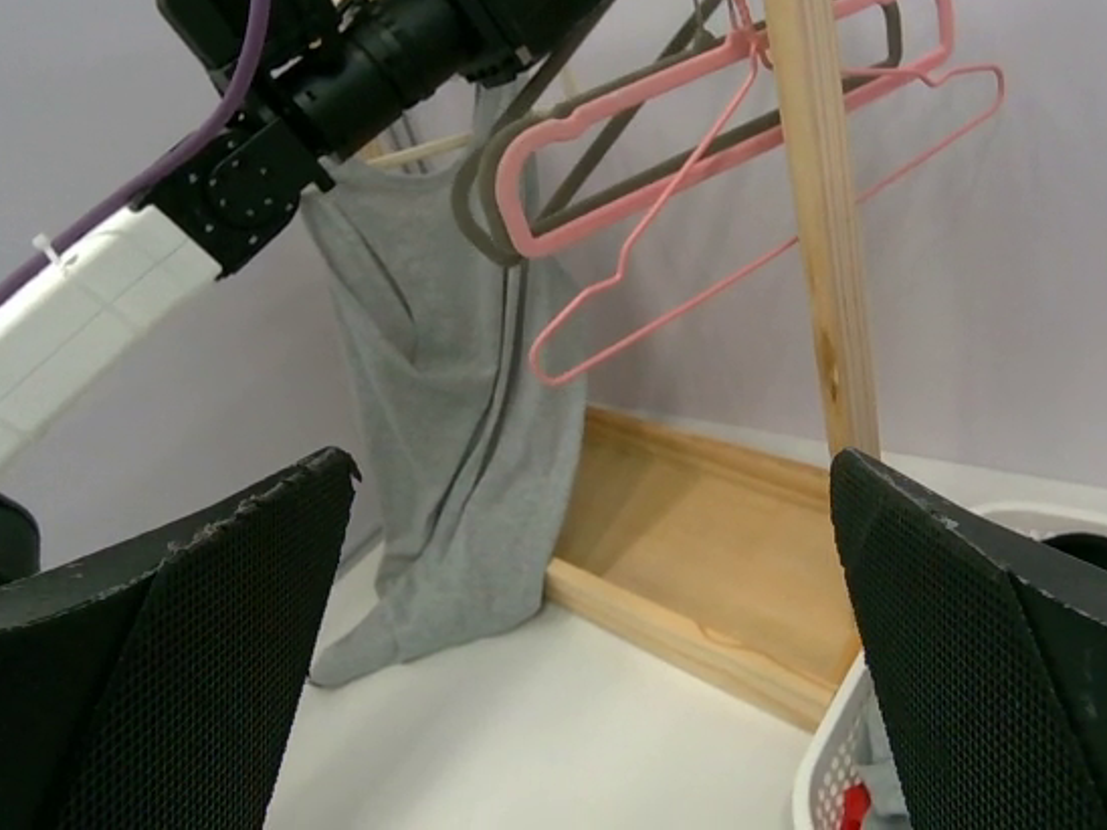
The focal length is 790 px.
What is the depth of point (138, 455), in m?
0.797
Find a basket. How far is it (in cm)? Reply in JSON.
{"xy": [827, 774], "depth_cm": 49.7}
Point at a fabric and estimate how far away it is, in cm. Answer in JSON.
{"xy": [471, 445], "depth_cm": 81.3}
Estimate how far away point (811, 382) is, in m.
0.874
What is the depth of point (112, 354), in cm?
39.9
